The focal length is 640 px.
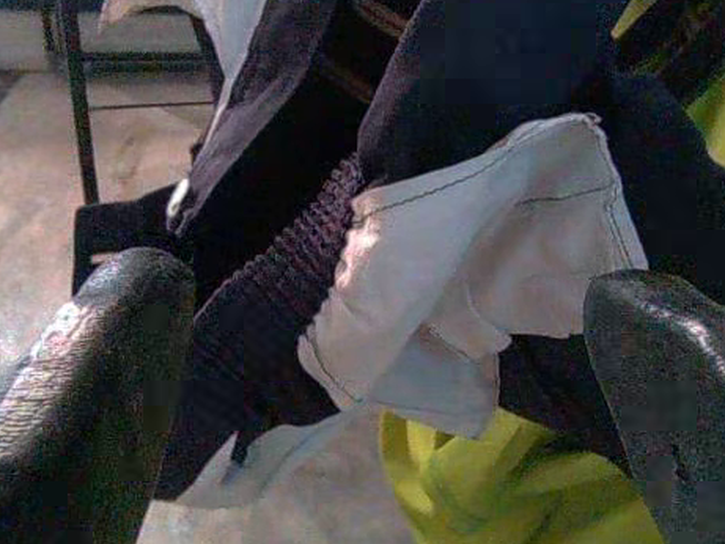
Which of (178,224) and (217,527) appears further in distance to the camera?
(217,527)

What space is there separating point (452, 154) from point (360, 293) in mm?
52

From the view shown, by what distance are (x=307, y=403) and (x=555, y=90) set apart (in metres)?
0.137

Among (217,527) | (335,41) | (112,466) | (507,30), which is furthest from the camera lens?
(217,527)

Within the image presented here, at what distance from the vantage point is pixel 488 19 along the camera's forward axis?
0.592 ft

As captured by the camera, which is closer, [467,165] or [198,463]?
[467,165]

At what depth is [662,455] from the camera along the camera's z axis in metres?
0.081

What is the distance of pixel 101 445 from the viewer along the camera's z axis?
2.55 inches

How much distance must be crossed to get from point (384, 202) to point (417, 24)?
5.2 cm

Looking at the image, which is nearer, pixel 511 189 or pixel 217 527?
pixel 511 189

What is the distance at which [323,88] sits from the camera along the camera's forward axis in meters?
0.262

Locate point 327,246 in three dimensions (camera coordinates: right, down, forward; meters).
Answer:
(-0.011, -0.009, 0.211)

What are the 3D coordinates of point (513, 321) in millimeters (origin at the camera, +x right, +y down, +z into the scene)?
(67, 22, 287)

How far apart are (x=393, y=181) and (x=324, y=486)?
70.8cm

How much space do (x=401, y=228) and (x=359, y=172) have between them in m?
0.025

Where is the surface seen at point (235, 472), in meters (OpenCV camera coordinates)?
(-0.050, 0.078, 0.251)

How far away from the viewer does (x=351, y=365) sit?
0.225 metres

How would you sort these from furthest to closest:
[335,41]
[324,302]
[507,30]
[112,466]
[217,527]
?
[217,527] → [335,41] → [324,302] → [507,30] → [112,466]

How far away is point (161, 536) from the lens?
72.7 cm

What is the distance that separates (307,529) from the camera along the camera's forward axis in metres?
0.782

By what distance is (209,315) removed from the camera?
22.4 cm

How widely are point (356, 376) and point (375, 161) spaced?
81 mm

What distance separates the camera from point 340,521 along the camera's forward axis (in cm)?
80.1
